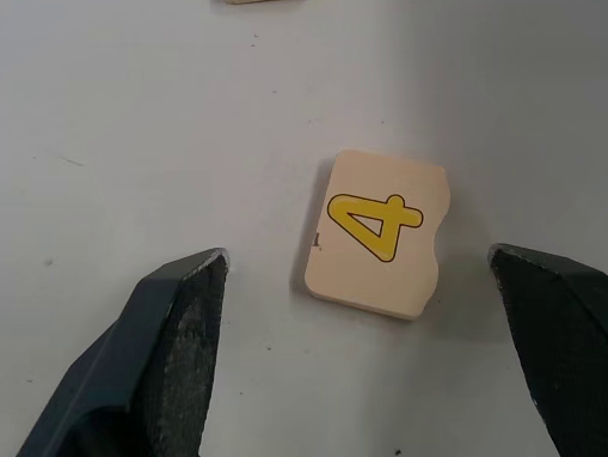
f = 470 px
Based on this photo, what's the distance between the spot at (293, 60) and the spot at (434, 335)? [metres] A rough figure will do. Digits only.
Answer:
0.08
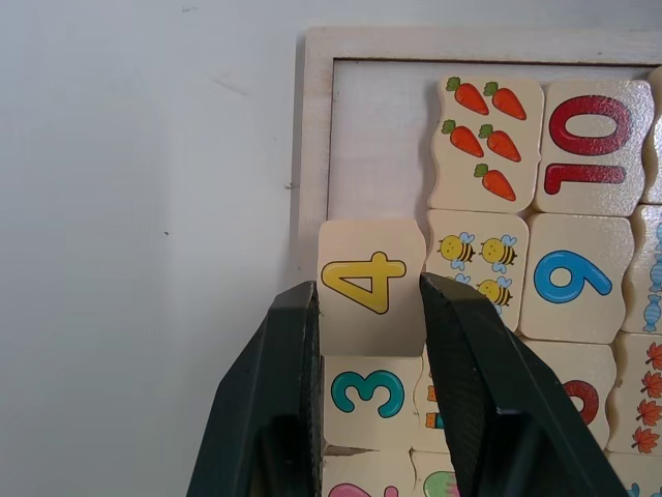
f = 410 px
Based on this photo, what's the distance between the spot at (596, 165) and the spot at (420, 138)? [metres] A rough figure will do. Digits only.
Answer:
0.05
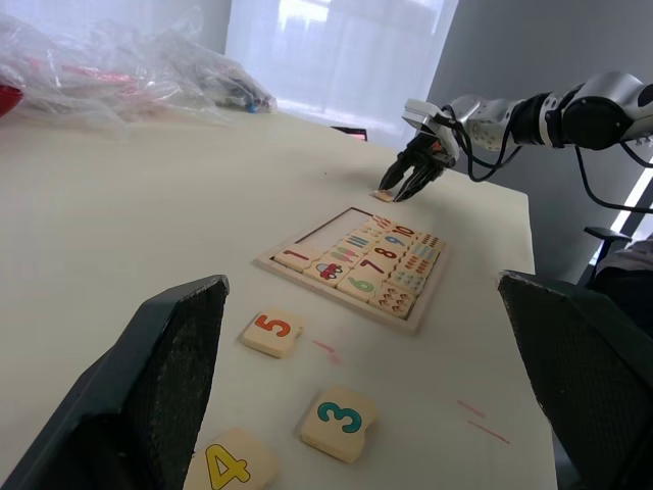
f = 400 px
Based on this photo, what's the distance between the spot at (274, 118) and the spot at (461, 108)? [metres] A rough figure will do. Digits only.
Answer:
0.45
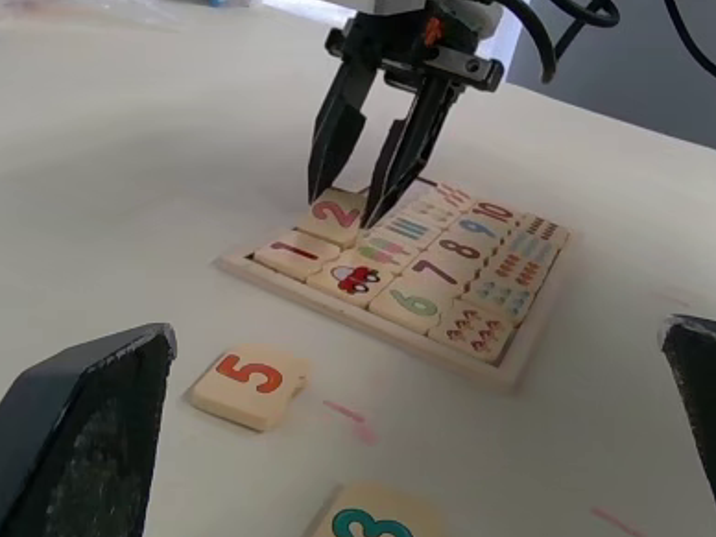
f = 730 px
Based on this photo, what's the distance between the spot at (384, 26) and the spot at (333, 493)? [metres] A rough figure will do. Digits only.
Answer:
0.22
